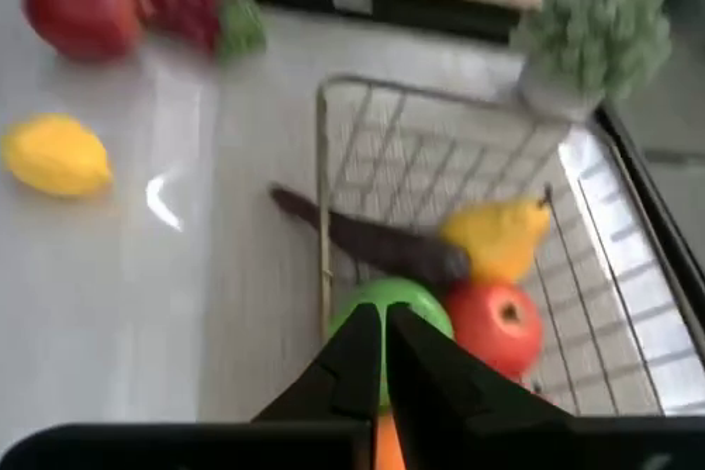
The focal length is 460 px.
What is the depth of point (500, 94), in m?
0.518
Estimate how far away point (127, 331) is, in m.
0.296
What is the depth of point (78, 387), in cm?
27.3
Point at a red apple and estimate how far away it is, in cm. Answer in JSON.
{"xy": [498, 324], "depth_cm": 28.9}
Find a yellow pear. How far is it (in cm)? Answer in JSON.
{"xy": [498, 239], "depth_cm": 31.4}
